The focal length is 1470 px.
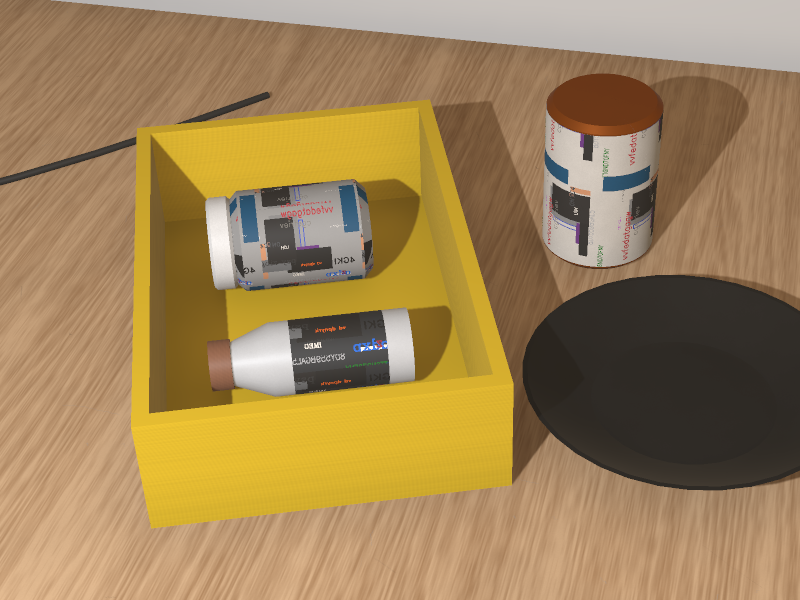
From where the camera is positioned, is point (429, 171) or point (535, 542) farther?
point (429, 171)

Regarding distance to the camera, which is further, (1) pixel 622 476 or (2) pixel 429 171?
(2) pixel 429 171

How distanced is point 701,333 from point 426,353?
0.558ft

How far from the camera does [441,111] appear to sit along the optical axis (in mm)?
1140

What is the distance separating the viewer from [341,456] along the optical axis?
787mm

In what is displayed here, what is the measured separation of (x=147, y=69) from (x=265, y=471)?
20.71 inches

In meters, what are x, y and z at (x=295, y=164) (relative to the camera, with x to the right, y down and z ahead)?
(-0.072, -0.094, 1.014)

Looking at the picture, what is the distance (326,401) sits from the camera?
76.6 cm

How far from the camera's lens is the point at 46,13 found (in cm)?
129.7

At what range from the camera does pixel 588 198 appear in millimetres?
935

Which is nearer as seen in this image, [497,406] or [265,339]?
[497,406]

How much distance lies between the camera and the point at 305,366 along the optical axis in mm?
852

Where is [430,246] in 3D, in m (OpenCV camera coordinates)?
(0.021, -0.036, 0.995)

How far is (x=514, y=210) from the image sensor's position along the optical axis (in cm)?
103.0

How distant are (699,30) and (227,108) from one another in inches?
14.94

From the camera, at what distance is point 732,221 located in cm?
101.0

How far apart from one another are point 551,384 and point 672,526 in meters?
0.116
